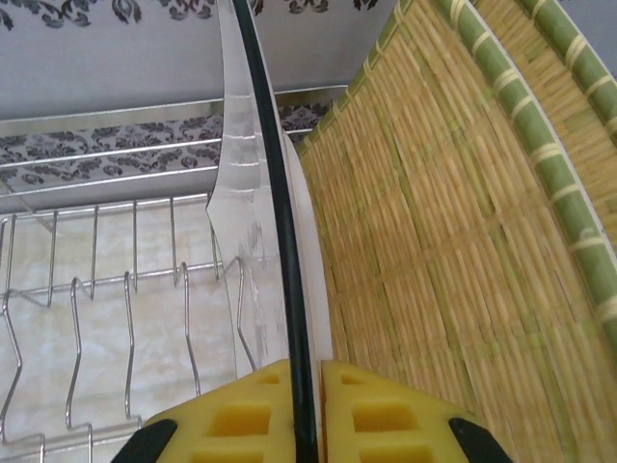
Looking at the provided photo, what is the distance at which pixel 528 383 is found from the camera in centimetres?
12.0

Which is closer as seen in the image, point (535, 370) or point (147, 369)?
point (535, 370)

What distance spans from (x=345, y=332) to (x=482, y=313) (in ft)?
0.287

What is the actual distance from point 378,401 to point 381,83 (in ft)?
0.500

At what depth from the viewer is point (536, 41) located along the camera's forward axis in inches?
5.78

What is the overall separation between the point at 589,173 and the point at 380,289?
98 millimetres

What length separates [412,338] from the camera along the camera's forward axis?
168 millimetres

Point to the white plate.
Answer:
(246, 193)

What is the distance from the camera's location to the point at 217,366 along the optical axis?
29.0 cm

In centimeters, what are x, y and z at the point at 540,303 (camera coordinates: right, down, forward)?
(7.2, 2.1, 11.7)

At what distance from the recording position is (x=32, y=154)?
26.3cm

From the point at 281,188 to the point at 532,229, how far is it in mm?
89

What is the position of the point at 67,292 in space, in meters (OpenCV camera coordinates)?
(-0.194, 0.046, 0.302)

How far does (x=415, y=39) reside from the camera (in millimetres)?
156

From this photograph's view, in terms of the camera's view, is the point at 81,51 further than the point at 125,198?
No

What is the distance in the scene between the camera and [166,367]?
0.287 metres

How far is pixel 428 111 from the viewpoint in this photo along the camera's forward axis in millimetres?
156

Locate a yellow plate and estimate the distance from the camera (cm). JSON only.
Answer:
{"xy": [434, 242], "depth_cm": 15.8}
